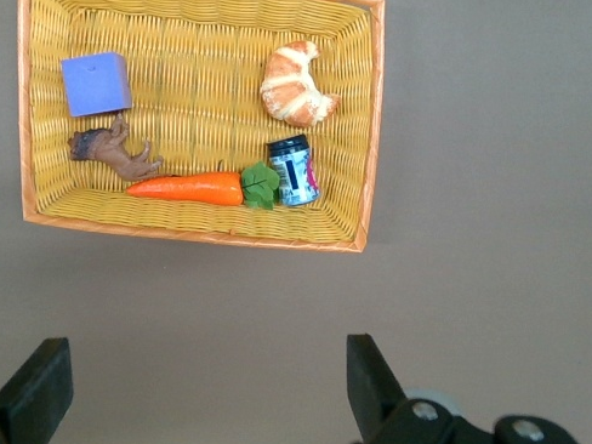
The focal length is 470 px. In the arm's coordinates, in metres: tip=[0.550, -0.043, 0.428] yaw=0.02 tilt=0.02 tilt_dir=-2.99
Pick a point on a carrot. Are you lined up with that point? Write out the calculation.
Carrot: at (212, 187)
Spot straight below the gripper: (237, 183)
Gap right in the picture ~ -0.028 m
Gap up in the picture ~ -0.004 m
Picture right, in the arm's axes = (cos(yaw), sin(yaw)) = (cos(0.02), sin(0.02)) = (1.000, 0.020)
Picture up, in the arm's axes = (-sin(yaw), cos(yaw)) = (-0.020, 1.000)
Move = gap right * picture right + gap up * picture up = -0.028 * (1.000, 0.020) + (-0.004) * (-0.020, 1.000) = (-0.028, -0.005) m
Goal = tip + move = (0.550, -0.043) + (-0.028, -0.005) = (0.522, -0.048) m
Distance to move = sqrt((-0.028)**2 + (-0.005)**2) = 0.028 m
Lined up (within 0.02 m)? 0.028 >= 0.02, so no
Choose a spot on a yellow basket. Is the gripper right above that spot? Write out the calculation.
Yellow basket: at (197, 37)
Spot straight below the gripper: (237, 183)
Gap right in the picture ~ -0.045 m
Gap up in the picture ~ 0.171 m
Picture right, in the arm's axes = (cos(yaw), sin(yaw)) = (cos(0.02), sin(0.02)) = (1.000, 0.020)
Picture up, in the arm's axes = (-sin(yaw), cos(yaw)) = (-0.020, 1.000)
Move = gap right * picture right + gap up * picture up = -0.045 * (1.000, 0.020) + 0.171 * (-0.020, 1.000) = (-0.048, 0.170) m
Goal = tip + move = (0.550, -0.043) + (-0.048, 0.170) = (0.502, 0.127) m
Distance to move = sqrt((-0.048)**2 + 0.170**2) = 0.177 m
Lined up (within 0.02 m)? 0.177 >= 0.02, so no
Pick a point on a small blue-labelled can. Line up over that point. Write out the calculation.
Small blue-labelled can: at (289, 154)
Spot straight below the gripper: (237, 183)
Gap right in the picture ~ 0.060 m
Gap up in the picture ~ 0.034 m
Picture right, in the arm's axes = (cos(yaw), sin(yaw)) = (cos(0.02), sin(0.02)) = (1.000, 0.020)
Picture up, in the arm's axes = (-sin(yaw), cos(yaw)) = (-0.020, 1.000)
Move = gap right * picture right + gap up * picture up = 0.060 * (1.000, 0.020) + 0.034 * (-0.020, 1.000) = (0.059, 0.035) m
Goal = tip + move = (0.550, -0.043) + (0.059, 0.035) = (0.609, -0.008) m
Distance to move = sqrt(0.059**2 + 0.035**2) = 0.069 m
Lined up already (within 0.02 m)? 0.069 >= 0.02, so no
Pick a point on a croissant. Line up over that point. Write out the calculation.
Croissant: at (291, 96)
Spot straight below the gripper: (237, 183)
Gap right in the picture ~ 0.062 m
Gap up in the picture ~ 0.099 m
Picture right, in the arm's axes = (cos(yaw), sin(yaw)) = (cos(0.02), sin(0.02)) = (1.000, 0.020)
Picture up, in the arm's axes = (-sin(yaw), cos(yaw)) = (-0.020, 1.000)
Move = gap right * picture right + gap up * picture up = 0.062 * (1.000, 0.020) + 0.099 * (-0.020, 1.000) = (0.060, 0.100) m
Goal = tip + move = (0.550, -0.043) + (0.060, 0.100) = (0.610, 0.057) m
Distance to move = sqrt(0.060**2 + 0.100**2) = 0.117 m
Lined up already (within 0.02 m)? 0.117 >= 0.02, so no
